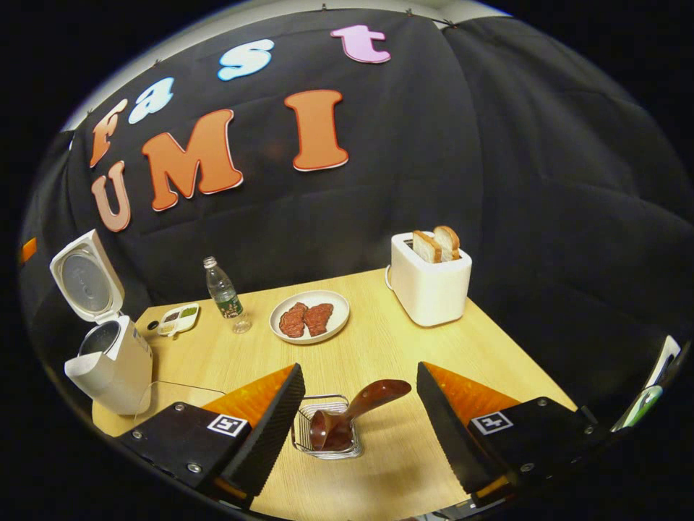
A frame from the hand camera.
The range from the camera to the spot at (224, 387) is 358 mm.
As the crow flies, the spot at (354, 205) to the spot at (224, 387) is 649 mm.
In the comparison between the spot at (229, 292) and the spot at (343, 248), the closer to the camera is the spot at (229, 292).
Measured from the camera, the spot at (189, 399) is 313 mm away.
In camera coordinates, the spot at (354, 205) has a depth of 692 mm.
